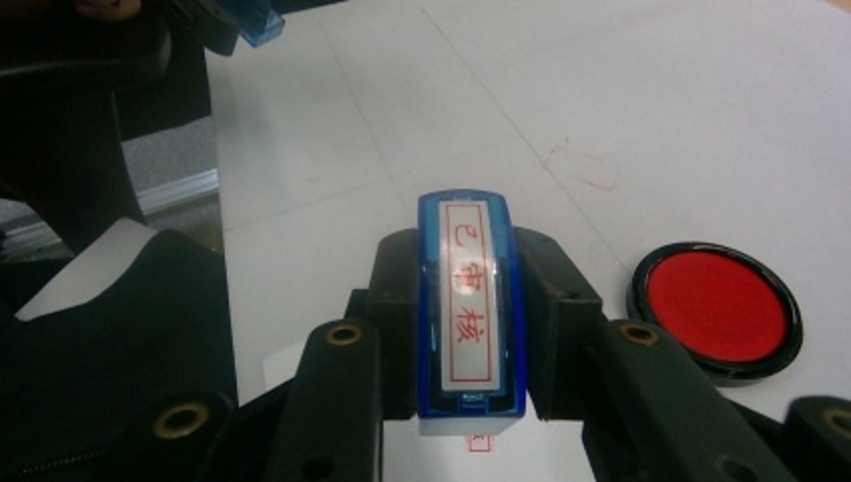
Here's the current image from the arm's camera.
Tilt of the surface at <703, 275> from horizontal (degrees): 1
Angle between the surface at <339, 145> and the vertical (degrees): 90
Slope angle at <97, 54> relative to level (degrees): 14
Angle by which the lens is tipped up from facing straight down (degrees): 37
